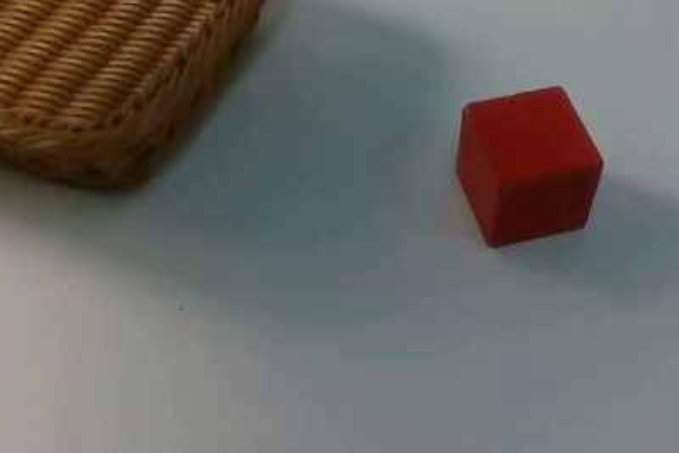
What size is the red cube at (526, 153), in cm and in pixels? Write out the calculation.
True size ≈ 6.7 cm
Endpoints: (514, 95), (544, 235)
Size in the image = √((544 - 514)² + (235 - 95)²) = 143 px
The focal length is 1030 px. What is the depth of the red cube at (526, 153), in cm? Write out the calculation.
Distance from the camera = focal length × true size / size in the image = 1030 × 6.7 / 143 = 48.3 cm
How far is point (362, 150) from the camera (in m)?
0.523
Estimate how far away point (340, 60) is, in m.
0.566
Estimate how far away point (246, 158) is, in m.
0.516
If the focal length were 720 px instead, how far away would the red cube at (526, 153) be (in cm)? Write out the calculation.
Distance from the camera = focal length × true size / size in the image = 720 × 6.7 / 143 = 33.7 cm
